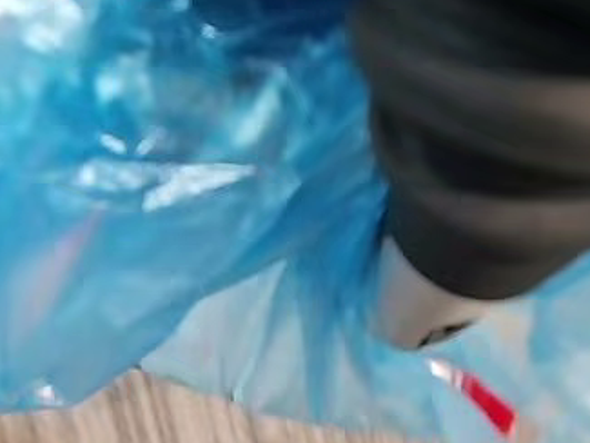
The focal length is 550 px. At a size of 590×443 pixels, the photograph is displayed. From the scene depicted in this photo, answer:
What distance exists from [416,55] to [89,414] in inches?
23.75

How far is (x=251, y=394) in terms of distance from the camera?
0.499 ft

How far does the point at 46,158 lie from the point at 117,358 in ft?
0.138

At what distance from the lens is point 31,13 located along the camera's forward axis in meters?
0.082

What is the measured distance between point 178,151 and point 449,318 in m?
0.052

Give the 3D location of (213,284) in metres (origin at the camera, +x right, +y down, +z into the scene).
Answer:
(-0.015, 0.012, 0.104)

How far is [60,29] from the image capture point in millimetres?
82

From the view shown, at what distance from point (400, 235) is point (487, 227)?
0.62 inches

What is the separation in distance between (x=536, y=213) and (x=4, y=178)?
82 millimetres

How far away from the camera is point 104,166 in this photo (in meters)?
0.091

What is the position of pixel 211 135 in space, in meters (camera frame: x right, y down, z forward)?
(-0.013, -0.013, 0.089)

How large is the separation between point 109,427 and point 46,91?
22.48 inches

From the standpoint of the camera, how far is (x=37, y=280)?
0.100 metres

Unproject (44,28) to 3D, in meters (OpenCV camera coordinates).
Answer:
(-0.036, -0.027, 0.082)

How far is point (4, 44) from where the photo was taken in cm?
8.5

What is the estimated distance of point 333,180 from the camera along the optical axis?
0.310 feet

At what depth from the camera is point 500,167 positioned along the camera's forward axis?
56mm

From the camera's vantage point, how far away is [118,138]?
89 millimetres
